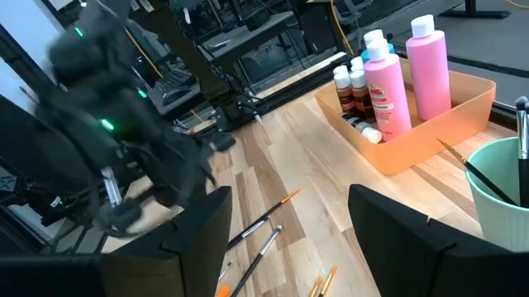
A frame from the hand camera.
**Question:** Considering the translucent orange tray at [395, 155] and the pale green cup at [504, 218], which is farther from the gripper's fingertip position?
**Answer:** the translucent orange tray

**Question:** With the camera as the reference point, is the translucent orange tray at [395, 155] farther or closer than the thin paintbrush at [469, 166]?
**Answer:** farther

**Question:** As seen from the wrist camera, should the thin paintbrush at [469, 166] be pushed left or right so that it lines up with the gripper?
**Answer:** left

